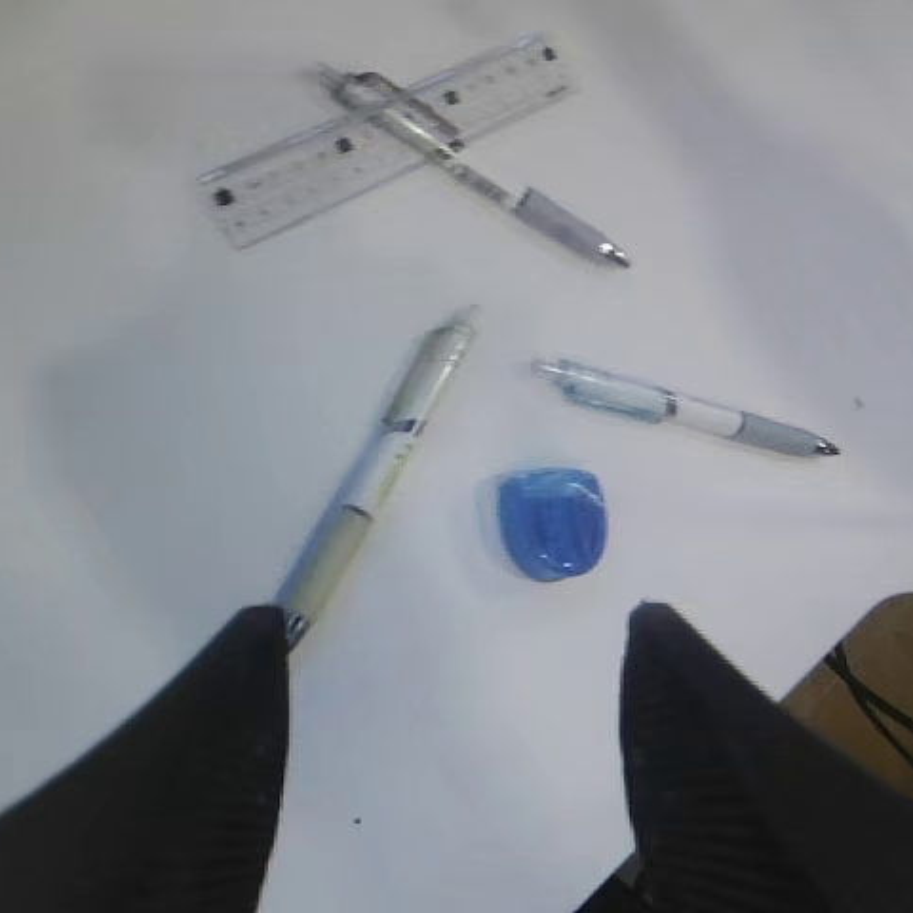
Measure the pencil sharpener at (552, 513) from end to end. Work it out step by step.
Real size ≈ 4.0 cm
Opposite edges: (552, 468), (552, 581)
Size in pixels = 581 - 468 = 113 px
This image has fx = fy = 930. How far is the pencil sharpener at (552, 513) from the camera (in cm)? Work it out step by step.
Distance = focal length * real size / size in pixels = 930 * 4.0 / 113 = 32.9 cm
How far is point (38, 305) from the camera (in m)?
0.299
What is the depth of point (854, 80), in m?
0.494
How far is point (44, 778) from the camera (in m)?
0.263
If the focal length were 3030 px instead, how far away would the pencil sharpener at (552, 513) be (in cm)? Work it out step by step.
Distance = focal length * real size / size in pixels = 3030 * 4.0 / 113 = 107.3 cm
